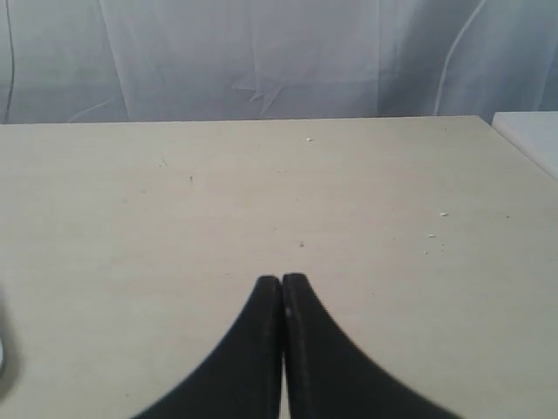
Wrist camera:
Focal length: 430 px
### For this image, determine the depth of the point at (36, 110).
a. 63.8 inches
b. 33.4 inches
b

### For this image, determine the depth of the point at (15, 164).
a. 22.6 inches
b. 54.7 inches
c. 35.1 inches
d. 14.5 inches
a

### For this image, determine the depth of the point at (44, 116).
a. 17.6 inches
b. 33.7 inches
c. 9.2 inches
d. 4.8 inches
b

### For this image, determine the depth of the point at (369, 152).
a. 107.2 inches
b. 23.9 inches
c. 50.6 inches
b

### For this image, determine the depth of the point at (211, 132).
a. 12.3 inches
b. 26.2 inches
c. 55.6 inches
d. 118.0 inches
b

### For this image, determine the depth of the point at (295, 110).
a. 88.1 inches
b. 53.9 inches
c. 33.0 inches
c

